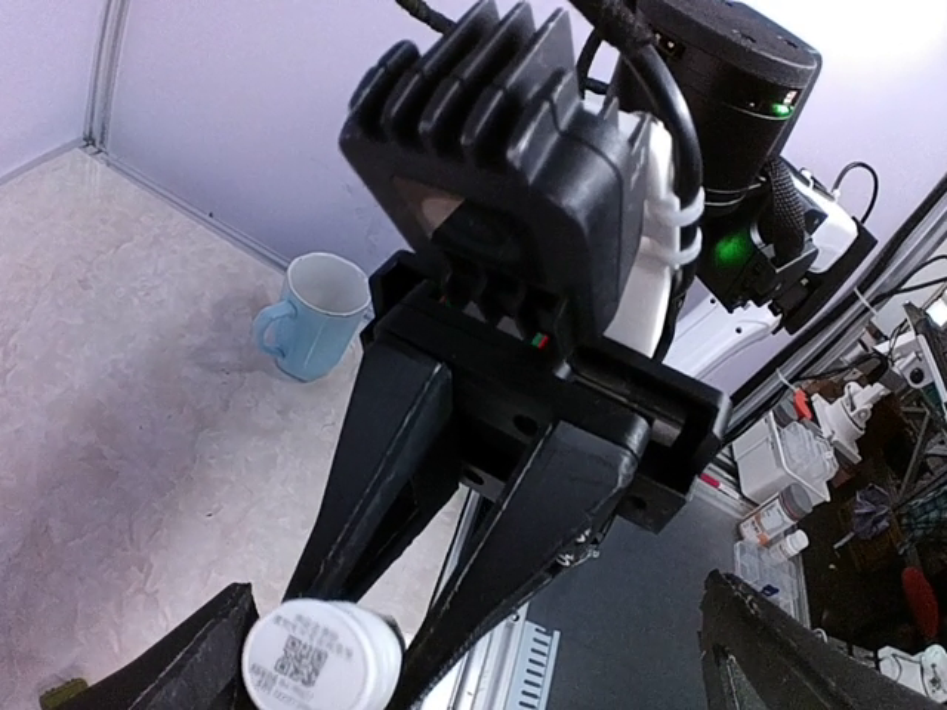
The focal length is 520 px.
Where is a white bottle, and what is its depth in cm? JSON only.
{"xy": [793, 543], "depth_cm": 64.4}
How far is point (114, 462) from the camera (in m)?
0.358
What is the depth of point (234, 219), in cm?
66.8
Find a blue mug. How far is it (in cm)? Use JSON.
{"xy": [317, 317], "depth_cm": 43.7}
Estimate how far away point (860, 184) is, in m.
0.440
